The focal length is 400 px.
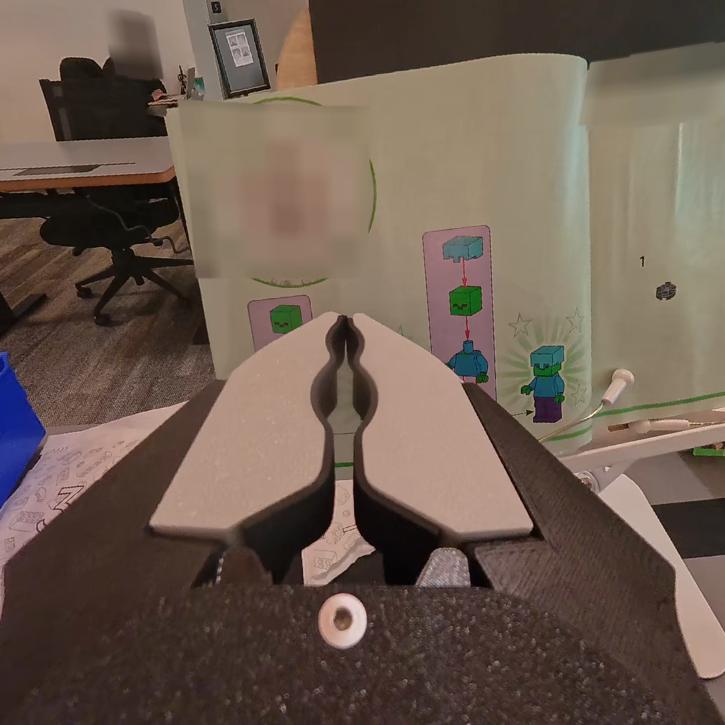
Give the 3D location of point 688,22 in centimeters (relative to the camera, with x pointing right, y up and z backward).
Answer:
(15.0, 15.7, -18.2)

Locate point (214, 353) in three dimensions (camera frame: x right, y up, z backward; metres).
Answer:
(-0.070, 0.005, -0.185)

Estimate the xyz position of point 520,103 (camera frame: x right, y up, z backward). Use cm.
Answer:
(6.4, 10.6, -16.0)

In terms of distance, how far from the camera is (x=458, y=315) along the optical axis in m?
0.180

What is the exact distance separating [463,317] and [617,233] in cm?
9.1

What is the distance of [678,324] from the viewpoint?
0.215 metres

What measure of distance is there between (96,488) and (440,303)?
0.477ft

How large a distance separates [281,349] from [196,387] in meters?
1.599

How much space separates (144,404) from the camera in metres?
1.496

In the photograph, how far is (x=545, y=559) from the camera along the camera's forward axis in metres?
0.062

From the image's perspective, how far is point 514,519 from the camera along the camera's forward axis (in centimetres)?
6.7

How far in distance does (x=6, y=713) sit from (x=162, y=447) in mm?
39

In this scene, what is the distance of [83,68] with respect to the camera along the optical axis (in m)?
2.996

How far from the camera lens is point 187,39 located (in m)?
3.305

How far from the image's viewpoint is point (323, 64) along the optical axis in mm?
157

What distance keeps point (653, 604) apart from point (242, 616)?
2.19 inches

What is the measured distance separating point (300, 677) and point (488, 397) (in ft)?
0.215

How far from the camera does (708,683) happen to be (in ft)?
0.921
